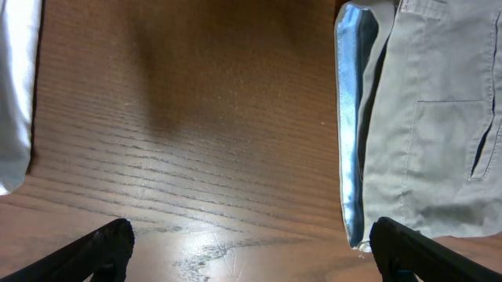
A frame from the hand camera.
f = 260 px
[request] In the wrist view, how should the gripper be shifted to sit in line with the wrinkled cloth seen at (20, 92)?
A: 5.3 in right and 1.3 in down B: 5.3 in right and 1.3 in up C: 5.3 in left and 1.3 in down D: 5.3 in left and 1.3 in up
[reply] D
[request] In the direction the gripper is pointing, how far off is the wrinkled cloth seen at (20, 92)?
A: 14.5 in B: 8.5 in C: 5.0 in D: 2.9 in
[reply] D
